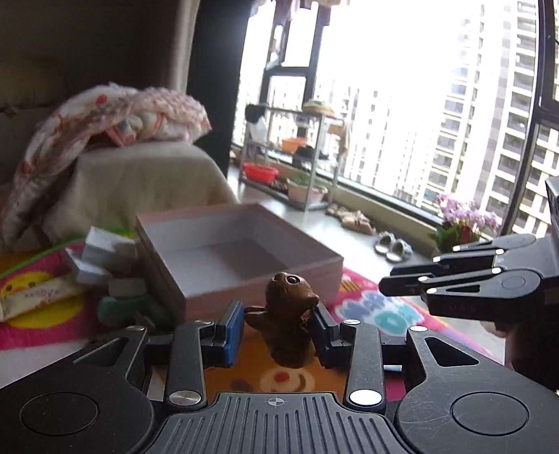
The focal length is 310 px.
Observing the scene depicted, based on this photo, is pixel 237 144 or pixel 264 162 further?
pixel 237 144

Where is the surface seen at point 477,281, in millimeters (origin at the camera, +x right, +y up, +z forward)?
(121, -33, 157)

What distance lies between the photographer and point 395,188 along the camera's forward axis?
2.412 metres

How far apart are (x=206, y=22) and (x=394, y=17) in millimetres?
1889

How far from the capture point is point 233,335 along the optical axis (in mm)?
106

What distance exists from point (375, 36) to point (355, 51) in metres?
0.250

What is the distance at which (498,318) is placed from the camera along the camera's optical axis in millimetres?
131

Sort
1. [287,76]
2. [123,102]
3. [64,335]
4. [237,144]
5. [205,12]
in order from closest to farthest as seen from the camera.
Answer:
[64,335] → [123,102] → [205,12] → [287,76] → [237,144]

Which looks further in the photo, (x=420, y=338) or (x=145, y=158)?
(x=145, y=158)

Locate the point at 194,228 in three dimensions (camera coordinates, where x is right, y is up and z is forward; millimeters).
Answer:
(-127, -2, 449)

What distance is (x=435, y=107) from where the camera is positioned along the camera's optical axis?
6.866 ft

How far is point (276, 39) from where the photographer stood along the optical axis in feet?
8.735

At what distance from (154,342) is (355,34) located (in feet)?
9.560

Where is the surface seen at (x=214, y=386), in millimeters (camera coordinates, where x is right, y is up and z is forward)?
(-57, -140, 240)

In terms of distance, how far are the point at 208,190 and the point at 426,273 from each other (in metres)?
0.439

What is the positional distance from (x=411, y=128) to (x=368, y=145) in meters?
0.417

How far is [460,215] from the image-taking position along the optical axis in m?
1.537

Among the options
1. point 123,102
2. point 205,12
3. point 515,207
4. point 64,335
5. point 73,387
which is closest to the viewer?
point 73,387

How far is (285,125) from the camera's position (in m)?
2.876

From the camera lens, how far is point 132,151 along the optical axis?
474mm

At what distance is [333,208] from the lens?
2.468 meters

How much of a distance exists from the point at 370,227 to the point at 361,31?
173.8cm
